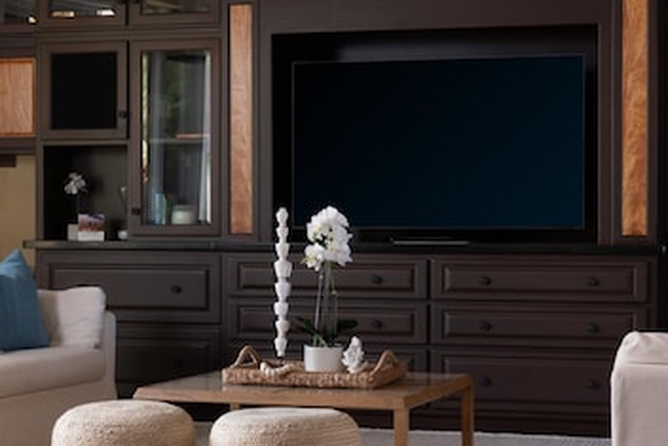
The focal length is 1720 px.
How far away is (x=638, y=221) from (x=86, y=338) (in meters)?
2.33

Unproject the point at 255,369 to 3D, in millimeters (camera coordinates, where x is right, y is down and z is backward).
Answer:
(-264, 490, -5753)

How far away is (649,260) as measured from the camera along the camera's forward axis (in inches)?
279

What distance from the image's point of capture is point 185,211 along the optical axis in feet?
25.3

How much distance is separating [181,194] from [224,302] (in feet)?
1.75

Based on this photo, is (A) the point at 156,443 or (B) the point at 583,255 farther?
(B) the point at 583,255

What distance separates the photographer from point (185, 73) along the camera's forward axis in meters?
7.75

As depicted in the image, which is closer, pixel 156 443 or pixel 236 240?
pixel 156 443

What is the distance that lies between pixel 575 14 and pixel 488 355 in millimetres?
1484

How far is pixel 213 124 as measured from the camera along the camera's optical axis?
25.1 feet

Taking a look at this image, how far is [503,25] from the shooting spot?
7.30m

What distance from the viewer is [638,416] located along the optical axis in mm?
4392

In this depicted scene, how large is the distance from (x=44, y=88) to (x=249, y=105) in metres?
1.01

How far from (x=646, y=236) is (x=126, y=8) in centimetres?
255

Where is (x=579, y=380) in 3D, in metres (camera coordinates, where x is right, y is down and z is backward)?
(1.03, 0.66, -7.19)

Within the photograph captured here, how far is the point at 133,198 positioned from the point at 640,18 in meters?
2.38

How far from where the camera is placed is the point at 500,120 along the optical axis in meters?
7.57

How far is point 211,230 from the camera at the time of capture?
7.66 metres

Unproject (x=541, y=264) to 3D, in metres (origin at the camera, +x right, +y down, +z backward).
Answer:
(0.87, 0.17, -7.21)

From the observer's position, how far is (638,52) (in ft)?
23.6

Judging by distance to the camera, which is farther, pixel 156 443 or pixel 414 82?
pixel 414 82
